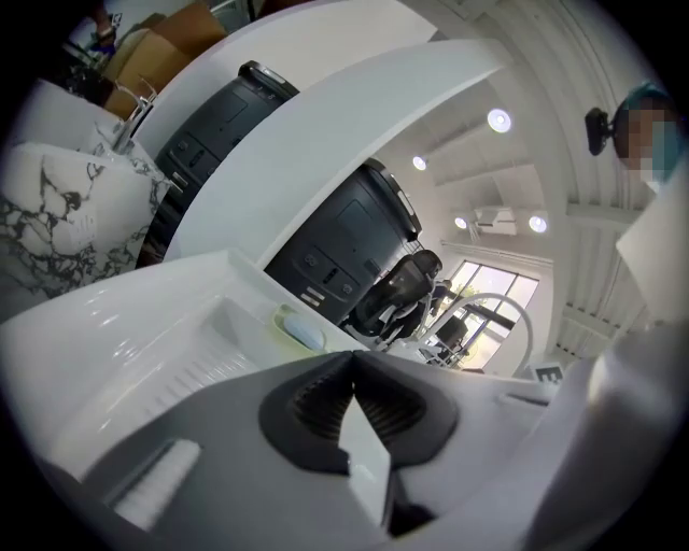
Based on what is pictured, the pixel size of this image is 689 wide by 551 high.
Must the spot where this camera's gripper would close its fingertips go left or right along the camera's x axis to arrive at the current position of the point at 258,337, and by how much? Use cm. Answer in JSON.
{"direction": "left", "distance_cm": 15.0}

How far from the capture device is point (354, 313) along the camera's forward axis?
121.3 cm

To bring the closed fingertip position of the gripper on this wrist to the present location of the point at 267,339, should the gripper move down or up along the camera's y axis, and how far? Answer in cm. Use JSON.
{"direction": "down", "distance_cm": 5.3}

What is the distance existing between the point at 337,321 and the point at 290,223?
633 millimetres

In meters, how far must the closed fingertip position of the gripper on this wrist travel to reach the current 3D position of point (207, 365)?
0.192

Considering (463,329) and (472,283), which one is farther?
(472,283)

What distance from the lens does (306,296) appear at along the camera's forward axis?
69.3 cm

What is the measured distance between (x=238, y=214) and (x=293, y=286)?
1.331 feet

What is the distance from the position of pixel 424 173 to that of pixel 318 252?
6529mm

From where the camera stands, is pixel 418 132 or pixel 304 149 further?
pixel 418 132

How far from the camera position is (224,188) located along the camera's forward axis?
26.8 centimetres

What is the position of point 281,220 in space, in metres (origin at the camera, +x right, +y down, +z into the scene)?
(-0.136, -0.114, 0.315)

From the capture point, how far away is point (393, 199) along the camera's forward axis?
651 millimetres

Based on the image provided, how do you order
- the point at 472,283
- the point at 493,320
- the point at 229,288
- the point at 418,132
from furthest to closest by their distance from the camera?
the point at 472,283
the point at 418,132
the point at 493,320
the point at 229,288

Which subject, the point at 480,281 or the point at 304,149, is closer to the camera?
the point at 304,149

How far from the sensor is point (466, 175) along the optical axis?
432.0cm

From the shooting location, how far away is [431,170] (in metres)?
5.179

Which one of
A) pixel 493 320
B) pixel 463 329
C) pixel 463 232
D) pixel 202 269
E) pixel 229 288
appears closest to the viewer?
pixel 202 269

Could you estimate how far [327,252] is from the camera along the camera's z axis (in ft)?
2.163

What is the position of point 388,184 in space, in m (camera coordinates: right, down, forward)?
(0.165, -0.361, 0.589)

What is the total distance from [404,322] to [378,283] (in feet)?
1.567

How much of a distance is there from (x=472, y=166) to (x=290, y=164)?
6.452m

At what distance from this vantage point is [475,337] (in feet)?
12.080

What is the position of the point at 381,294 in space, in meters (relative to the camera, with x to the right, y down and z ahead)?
(0.268, 0.152, 1.228)

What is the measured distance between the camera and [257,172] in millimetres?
276

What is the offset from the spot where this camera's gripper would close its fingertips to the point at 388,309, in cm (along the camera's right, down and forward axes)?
(30.8, 21.3, 109.8)

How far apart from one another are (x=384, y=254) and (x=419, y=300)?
2.348ft
